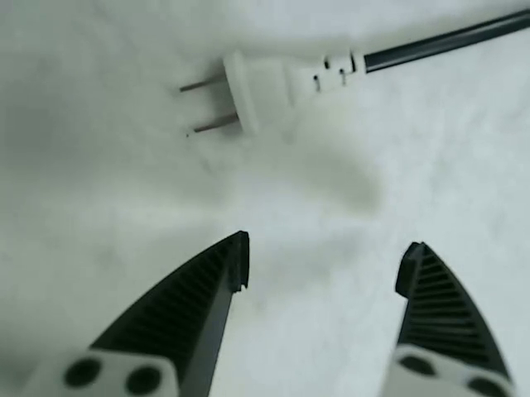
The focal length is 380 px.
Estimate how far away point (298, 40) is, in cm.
11.7
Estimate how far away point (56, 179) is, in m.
0.140
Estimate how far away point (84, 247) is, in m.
0.152
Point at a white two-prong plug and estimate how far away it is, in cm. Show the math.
Pixel: (271, 87)
Opposite edges: (272, 56), (273, 128)
Size in the image = √((273 - 272)² + (128 - 56)²) = 72 px
Actual size ≈ 2.3 cm
Depth = focal length × actual size / size in the image = 380 × 2.3 / 72 = 12.1 cm
